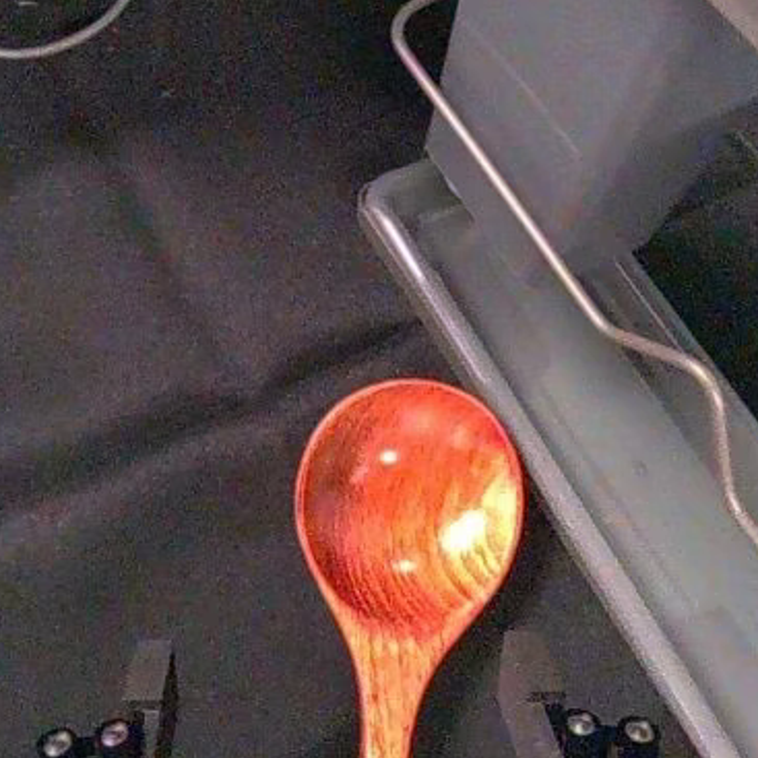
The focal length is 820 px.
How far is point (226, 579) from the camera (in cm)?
23.2
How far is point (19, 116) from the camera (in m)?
0.300
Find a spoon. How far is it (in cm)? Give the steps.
Pixel: (412, 480)
Opposite edges: (408, 381), (408, 748)
Span in the image = 748 − 381 = 367 px
True span ≈ 9.4 cm
Distance from the camera = focal length × true span ÷ span in the image = 820 × 9.4 ÷ 367 = 21.0 cm
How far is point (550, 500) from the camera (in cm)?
22.6
